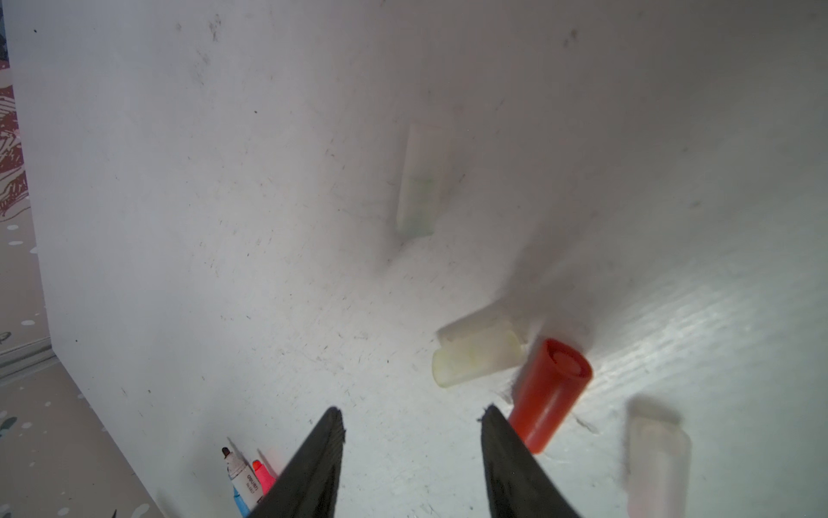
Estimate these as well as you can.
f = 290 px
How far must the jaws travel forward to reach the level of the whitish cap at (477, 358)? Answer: 3.1 cm
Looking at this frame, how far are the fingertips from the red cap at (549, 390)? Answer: 4.8 cm
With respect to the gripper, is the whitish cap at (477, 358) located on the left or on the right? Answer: right
